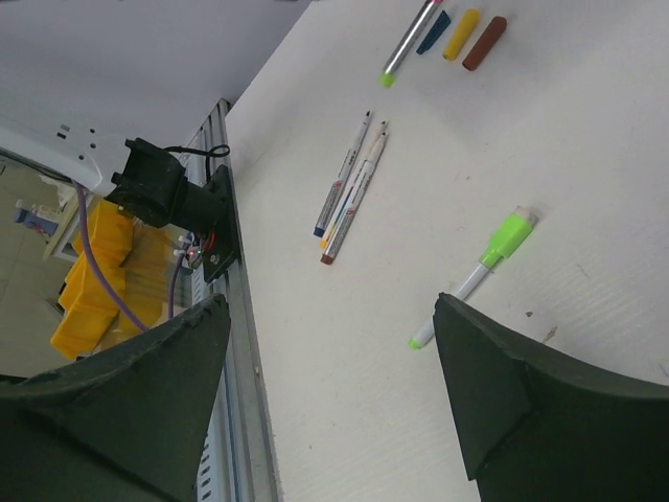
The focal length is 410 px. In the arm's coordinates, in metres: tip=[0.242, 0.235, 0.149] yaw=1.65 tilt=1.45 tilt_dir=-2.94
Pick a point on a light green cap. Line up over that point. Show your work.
Light green cap: pixel (507, 238)
Spot straight below the gripper: (497, 368)
Error right in the picture ~ 0.027 m
Error up in the picture ~ 0.070 m
Picture right, in the arm's axes = (cos(yaw), sin(yaw)) = (cos(1.65), sin(1.65)) = (-0.079, 0.997)
Picture up, in the arm's axes = (-sin(yaw), cos(yaw)) = (-0.997, -0.079)
Move = error right * picture right + error up * picture up = 0.027 * (-0.079, 0.997) + 0.070 * (-0.997, -0.079) = (-0.072, 0.021) m
Goal = tip + move = (0.242, 0.235) + (-0.072, 0.021) = (0.170, 0.256) m
Distance to move = sqrt((-0.072)**2 + 0.021**2) = 0.075 m
Lined up to begin with (within 0.02 m)? 0.075 >= 0.02, so no
